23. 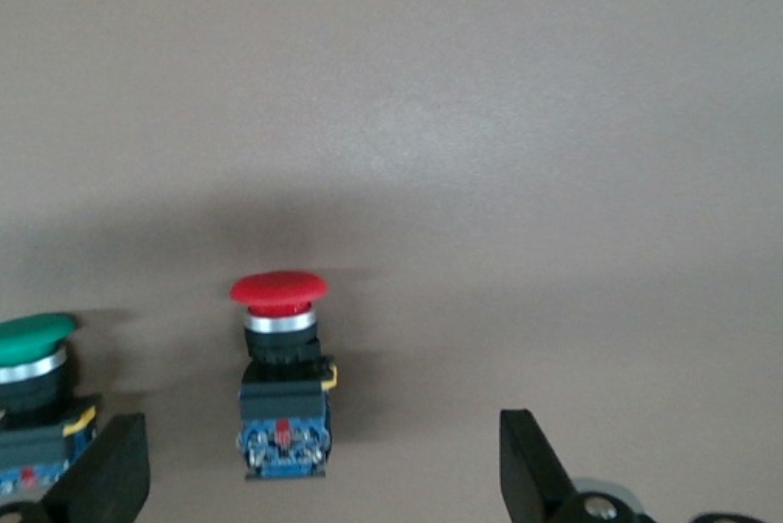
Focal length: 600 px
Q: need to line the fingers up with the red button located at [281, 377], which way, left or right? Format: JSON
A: {"estimate": "left"}
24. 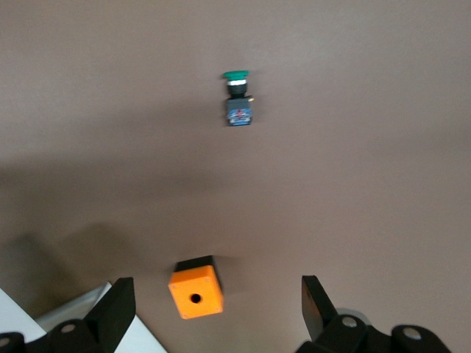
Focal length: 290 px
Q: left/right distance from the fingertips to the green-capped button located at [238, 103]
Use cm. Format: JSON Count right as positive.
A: {"right_cm": 1.5}
